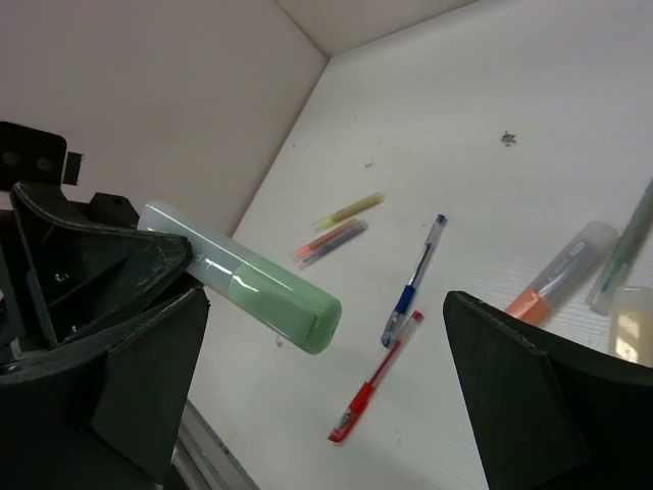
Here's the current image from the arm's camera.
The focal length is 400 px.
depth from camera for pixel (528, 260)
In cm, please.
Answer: 33.8 centimeters
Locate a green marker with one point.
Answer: (275, 296)
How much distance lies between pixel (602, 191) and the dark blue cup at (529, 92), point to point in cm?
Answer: Not in the image
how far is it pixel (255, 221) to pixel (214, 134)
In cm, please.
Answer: 17.3 centimeters
